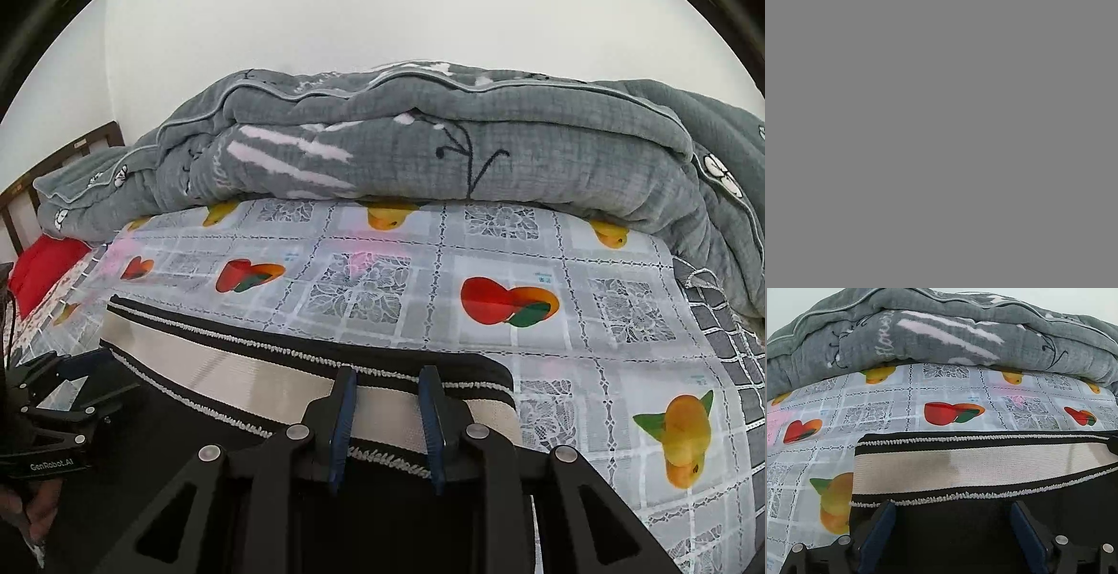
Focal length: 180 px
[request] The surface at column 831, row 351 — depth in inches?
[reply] 11.3
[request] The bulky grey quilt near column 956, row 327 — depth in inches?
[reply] 10.4
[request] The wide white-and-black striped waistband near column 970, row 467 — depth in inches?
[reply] 4.6
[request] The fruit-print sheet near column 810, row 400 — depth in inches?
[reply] 10.5
